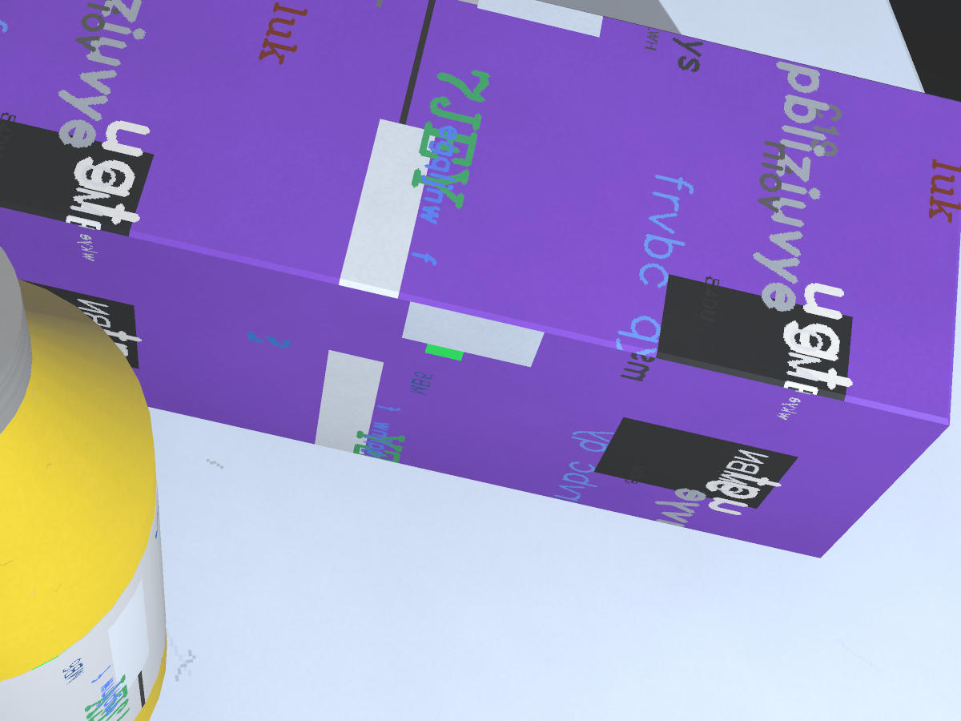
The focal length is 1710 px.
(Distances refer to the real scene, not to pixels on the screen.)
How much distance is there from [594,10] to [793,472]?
5.42 inches

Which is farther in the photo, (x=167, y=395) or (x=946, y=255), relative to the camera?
(x=167, y=395)

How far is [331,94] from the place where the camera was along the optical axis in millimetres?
296

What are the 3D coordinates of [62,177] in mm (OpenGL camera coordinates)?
(-69, 30, -281)

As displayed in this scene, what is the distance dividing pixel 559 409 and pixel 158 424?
8.4cm

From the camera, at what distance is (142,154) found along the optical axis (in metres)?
0.285

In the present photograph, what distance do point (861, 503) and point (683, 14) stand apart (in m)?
0.139

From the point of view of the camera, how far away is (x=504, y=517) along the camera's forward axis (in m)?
0.340

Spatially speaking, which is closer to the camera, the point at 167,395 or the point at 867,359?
the point at 867,359

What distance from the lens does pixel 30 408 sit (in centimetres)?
20.9

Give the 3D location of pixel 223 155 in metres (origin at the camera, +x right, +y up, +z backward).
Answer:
(-0.043, 0.035, -0.287)

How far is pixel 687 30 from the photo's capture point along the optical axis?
0.401 meters

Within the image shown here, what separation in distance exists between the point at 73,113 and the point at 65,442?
0.295 ft

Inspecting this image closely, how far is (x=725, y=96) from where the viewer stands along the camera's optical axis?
1.010 ft

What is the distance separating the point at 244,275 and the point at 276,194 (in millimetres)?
15

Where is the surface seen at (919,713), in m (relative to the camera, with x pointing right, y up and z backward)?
(0.086, -0.069, -0.335)

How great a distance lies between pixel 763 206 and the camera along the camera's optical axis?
0.299m

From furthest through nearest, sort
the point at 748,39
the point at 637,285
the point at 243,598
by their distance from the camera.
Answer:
the point at 748,39, the point at 243,598, the point at 637,285

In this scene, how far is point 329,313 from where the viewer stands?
0.952ft

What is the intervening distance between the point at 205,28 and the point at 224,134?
22mm

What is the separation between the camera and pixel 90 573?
22.3 centimetres

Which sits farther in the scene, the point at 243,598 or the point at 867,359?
the point at 243,598

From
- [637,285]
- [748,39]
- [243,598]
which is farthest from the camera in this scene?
[748,39]
